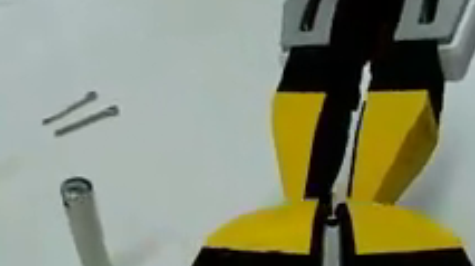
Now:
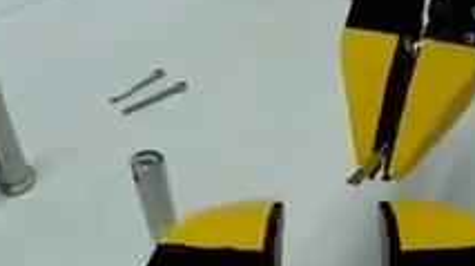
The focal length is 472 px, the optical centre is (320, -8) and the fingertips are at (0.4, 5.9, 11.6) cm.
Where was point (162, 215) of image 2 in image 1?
[92, 240]
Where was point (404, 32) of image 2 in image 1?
[333, 92]
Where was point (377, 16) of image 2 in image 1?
[307, 81]
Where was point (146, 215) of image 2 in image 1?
[75, 240]
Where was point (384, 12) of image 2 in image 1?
[313, 77]
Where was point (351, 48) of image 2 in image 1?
[281, 107]
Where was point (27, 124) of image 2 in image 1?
out of view
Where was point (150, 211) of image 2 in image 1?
[79, 236]
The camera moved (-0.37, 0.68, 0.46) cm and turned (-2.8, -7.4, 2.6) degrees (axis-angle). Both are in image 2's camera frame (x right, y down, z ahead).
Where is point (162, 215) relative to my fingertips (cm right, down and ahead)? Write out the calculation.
In image 1: (92, 240)
Lens distortion: too large to triangulate
Estimated depth ~ 16.9 cm
Right of the camera ~ -6.4 cm
Down from the camera ~ 9.1 cm
Offset = (right, down, depth) - fingertips = (-6.4, 9.1, 16.9) - (0.4, 5.9, 11.6) = (-6.8, 3.2, 5.3) cm
Would the fingertips close on that exact spot? no
